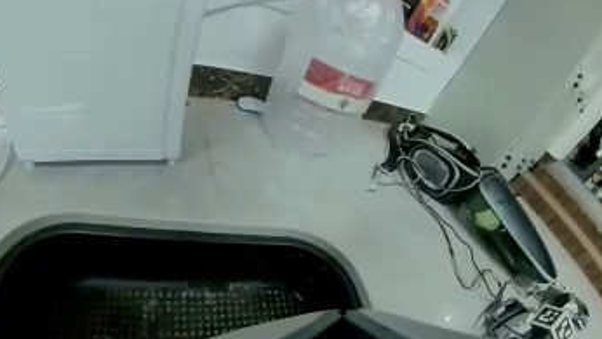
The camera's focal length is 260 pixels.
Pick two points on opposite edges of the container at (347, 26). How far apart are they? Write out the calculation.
Real size ≈ 23.9 cm
Edges: (287, 39), (379, 85)
Size in the image = sqrt((379 - 287)^2 + (85 - 39)^2) = 103 px
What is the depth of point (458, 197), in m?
0.82
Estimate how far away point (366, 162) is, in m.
0.82
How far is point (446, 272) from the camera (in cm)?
62.3
